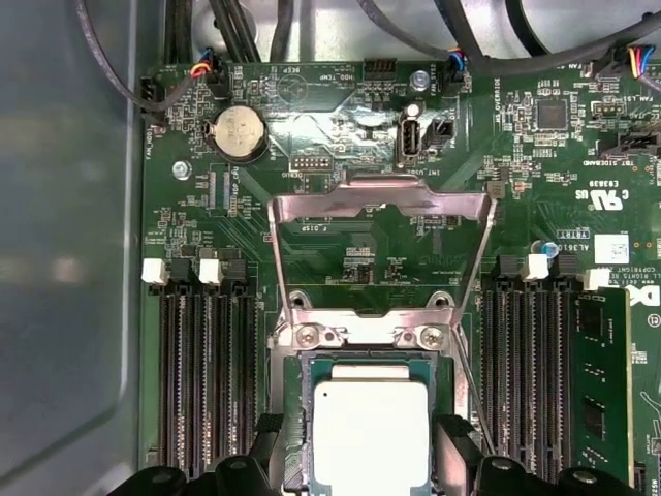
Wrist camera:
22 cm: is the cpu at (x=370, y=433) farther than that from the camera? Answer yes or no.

no

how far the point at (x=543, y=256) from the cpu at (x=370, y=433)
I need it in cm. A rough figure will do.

9 cm

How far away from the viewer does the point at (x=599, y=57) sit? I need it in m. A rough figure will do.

0.16 m

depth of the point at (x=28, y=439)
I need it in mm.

108 mm

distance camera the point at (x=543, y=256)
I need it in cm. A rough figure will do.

14 cm

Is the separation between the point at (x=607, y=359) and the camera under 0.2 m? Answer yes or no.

yes

